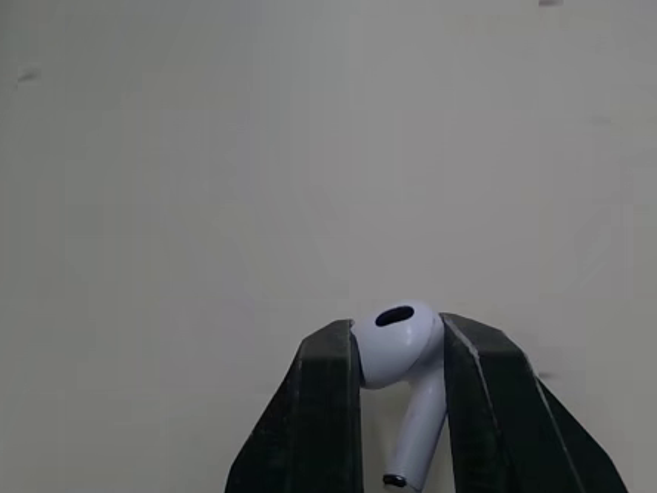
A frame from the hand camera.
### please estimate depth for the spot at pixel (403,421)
9.6 cm

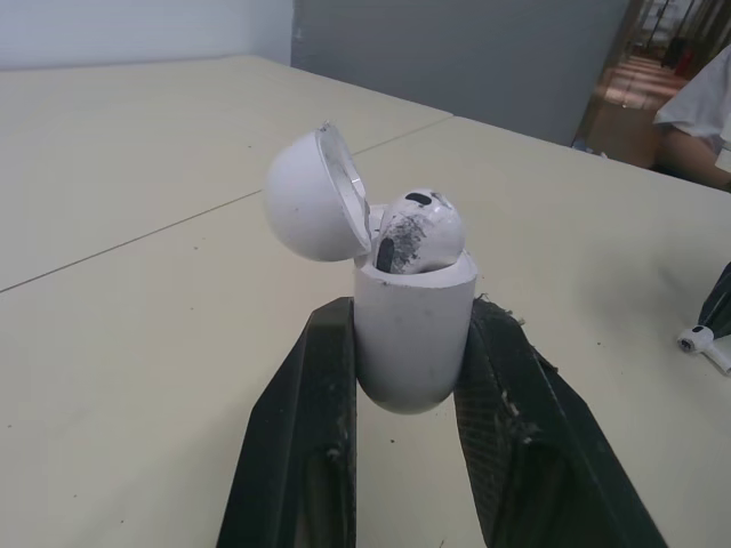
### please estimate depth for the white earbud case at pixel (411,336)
7.2 cm

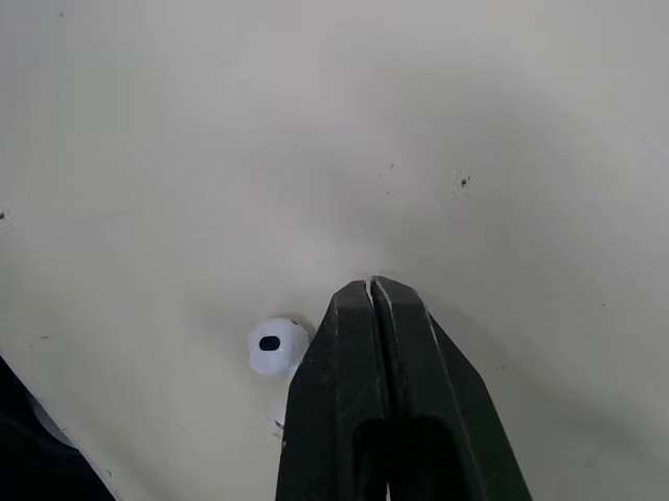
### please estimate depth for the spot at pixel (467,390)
6.3 cm

